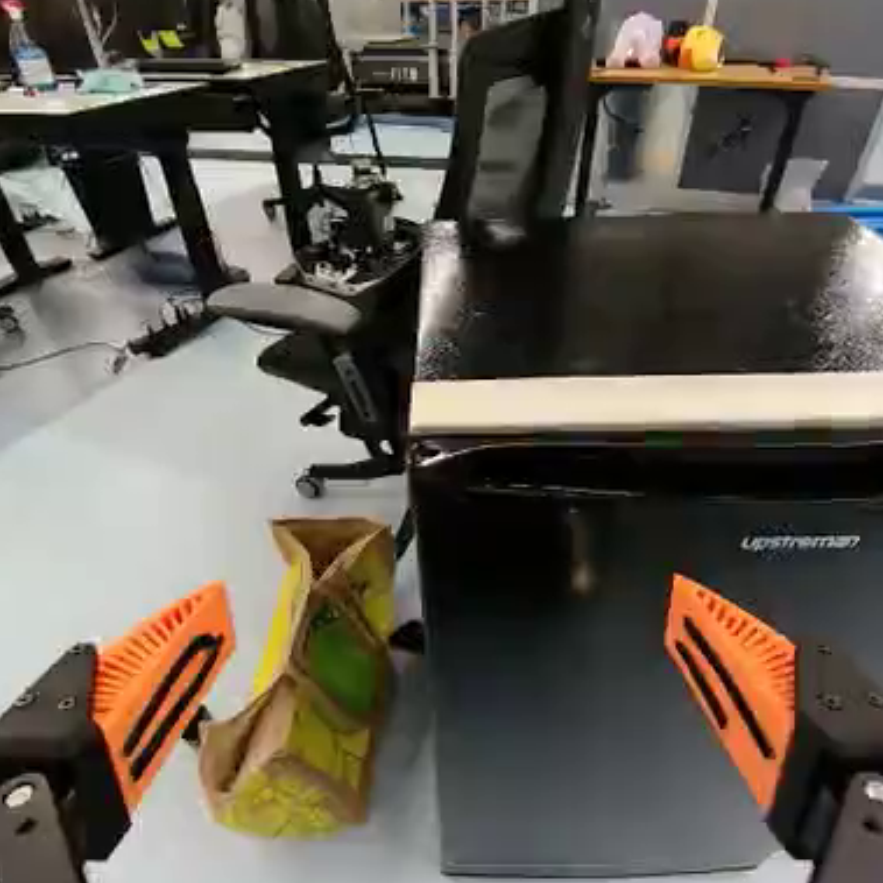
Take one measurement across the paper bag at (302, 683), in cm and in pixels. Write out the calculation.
Real span ≈ 48.2 cm
Opposite edges: (268, 834), (340, 518)
Span in the image = √((340 - 268)² + (834 - 518)²) = 324 px
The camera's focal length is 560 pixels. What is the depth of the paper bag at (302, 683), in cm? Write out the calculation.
Distance from the camera = focal length × real span / span in the image = 560 × 48.2 / 324 = 83.3 cm
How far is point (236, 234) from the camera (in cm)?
301.2
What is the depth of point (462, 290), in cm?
46.5
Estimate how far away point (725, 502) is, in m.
0.31
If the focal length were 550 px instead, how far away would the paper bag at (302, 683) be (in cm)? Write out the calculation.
Distance from the camera = focal length × real span / span in the image = 550 × 48.2 / 324 = 81.8 cm
